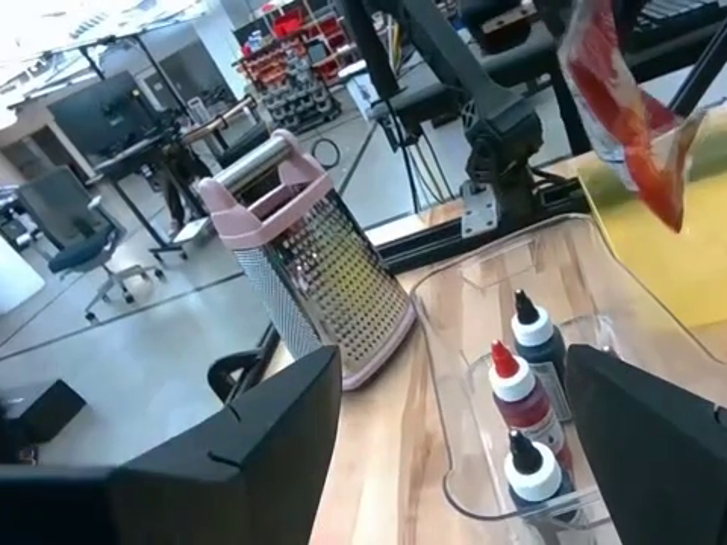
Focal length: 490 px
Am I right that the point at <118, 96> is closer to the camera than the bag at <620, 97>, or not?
no
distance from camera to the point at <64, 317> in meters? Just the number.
4.56
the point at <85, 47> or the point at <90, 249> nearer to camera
point at <90, 249>
